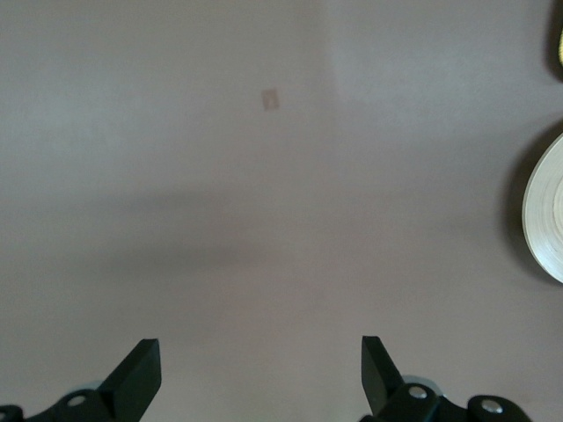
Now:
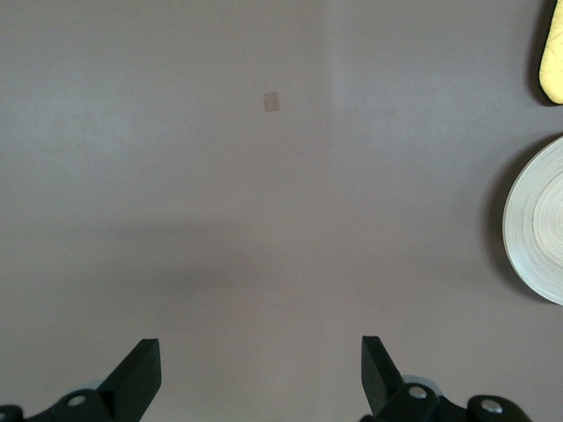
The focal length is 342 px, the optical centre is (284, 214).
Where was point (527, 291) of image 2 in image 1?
[548, 279]
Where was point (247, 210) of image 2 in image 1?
[254, 215]
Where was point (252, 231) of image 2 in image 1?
[261, 236]
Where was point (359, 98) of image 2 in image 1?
[364, 88]
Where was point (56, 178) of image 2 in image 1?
[51, 195]
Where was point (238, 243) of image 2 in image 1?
[247, 249]
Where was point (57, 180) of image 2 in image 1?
[52, 198]
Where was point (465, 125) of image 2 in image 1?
[479, 110]
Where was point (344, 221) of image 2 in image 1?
[355, 219]
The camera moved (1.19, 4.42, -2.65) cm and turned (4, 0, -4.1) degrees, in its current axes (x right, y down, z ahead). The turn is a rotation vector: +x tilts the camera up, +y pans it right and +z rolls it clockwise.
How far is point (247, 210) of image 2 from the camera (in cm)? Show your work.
In image 1: (254, 215)
Lens distortion: small
Without the rotation = (254, 215) rotated by (-4, 0, 4.1) degrees = (253, 237)
Disparity in y = 237 − 210 = 27 px
Pixels from centre = 237 − 214 = 23 px
Depth = (focal length × move down − pixels from centre × move ahead) ÷ disparity = (342 × 4.42 − 23 × (-2.65)) ÷ 27 = (1511.64 − (-60.95)) ÷ 27 = 1572.59 ÷ 27 = 58.2 cm
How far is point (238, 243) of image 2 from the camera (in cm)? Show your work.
In image 1: (247, 249)
Lens distortion: small
Without the rotation = (247, 249) rotated by (-4, 0, 4.1) degrees = (243, 271)
Disparity in y = 271 − 243 = 28 px
Pixels from centre = 271 − 214 = 57 px
Depth = (focal length × move down − pixels from centre × move ahead) ÷ disparity = (342 × 4.42 − 57 × (-2.65)) ÷ 28 = (1511.64 − (-151.05)) ÷ 28 = 1662.69 ÷ 28 = 59.4 cm
